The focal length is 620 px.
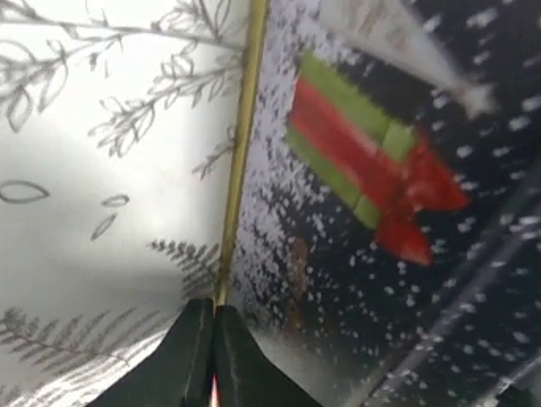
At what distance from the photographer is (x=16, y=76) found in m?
0.07

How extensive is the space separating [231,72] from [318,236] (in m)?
0.03

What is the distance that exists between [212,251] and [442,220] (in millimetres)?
66

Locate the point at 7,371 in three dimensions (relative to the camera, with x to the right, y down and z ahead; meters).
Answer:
(-0.048, 0.031, 0.108)

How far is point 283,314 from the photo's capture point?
0.12 meters

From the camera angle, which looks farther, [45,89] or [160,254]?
[160,254]

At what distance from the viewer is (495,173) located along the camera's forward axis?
0.210 ft

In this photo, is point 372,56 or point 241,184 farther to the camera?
point 241,184

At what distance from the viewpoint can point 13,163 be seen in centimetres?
7.4

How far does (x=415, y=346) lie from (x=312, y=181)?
2.8 centimetres

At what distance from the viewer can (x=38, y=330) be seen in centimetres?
10.5

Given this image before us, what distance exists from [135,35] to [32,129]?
0.054 feet

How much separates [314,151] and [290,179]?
0.40 inches

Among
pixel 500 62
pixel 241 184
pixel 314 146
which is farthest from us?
pixel 241 184

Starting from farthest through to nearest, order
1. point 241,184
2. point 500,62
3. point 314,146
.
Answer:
point 241,184, point 314,146, point 500,62

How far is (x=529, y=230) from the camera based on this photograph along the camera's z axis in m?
0.06

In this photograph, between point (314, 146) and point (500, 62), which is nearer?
point (500, 62)

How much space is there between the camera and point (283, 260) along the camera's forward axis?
4.46 inches

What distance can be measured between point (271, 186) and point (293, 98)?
0.80 inches

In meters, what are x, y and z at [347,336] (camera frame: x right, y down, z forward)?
(0.013, 0.022, 0.105)

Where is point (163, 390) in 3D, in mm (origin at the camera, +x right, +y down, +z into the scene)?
(-16, 27, 88)

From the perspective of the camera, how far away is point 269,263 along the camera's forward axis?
0.12 metres

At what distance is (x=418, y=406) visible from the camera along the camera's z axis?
0.320 feet
